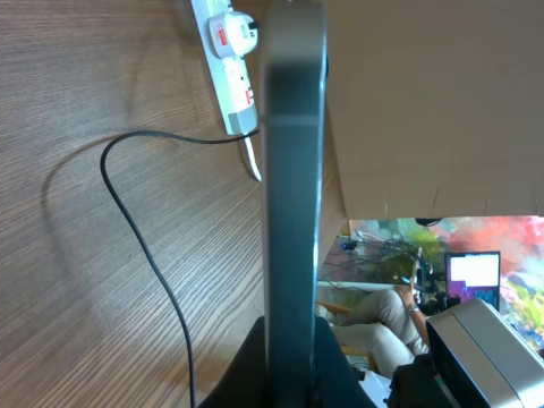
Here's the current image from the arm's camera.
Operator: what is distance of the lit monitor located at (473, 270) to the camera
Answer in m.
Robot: Approximately 2.217 meters
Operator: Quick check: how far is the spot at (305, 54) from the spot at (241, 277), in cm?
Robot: Approximately 51.0 centimeters
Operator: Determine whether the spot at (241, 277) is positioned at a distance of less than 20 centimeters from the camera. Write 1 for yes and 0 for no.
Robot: 0
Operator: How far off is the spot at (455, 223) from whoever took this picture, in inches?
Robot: Approximately 90.7 inches
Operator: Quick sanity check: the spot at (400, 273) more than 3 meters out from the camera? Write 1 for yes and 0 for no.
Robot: 0
